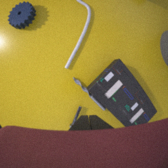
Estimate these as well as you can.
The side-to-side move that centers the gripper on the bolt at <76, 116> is 0.016 m left.
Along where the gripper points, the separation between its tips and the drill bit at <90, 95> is 0.054 m.
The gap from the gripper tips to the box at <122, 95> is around 0.068 m.
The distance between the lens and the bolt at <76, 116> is 0.169 m.
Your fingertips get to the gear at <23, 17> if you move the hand 0.104 m left, 0.145 m up and 0.038 m forward.
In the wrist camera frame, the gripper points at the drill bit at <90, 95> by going up.
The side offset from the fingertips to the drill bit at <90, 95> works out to 0.008 m right.
